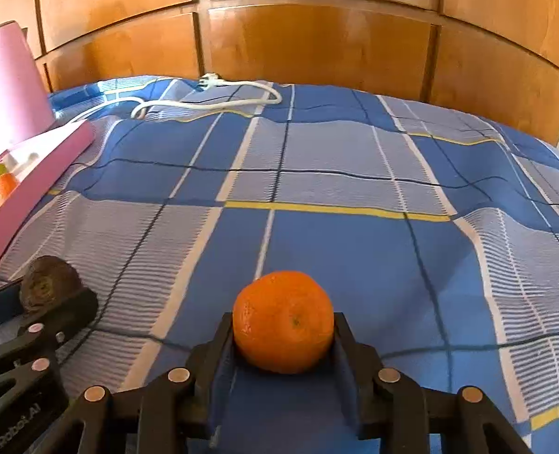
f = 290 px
- Is the distance from the camera to the surface at [451, 42] greater than the distance to the surface at [174, 142]?
- yes
- What distance separates the surface at [422, 254] from the camera (cm)?
- 15.4 centimetres
- What is the depth value of the surface at [249, 102] (cm)?
- 32.3 centimetres
- depth from camera for the surface at [346, 57]
I need it in cm.
- 39.0 centimetres
- What is the distance between the surface at [346, 57] and the surface at [239, 3], measured point to point (cm)?
- 19.3 centimetres
- Depth of the surface at [282, 107] from the viewer (cm)?
- 33.0 centimetres
- Estimate the camera's range to the surface at [239, 3]. I need it in cm.
- 34.6 centimetres
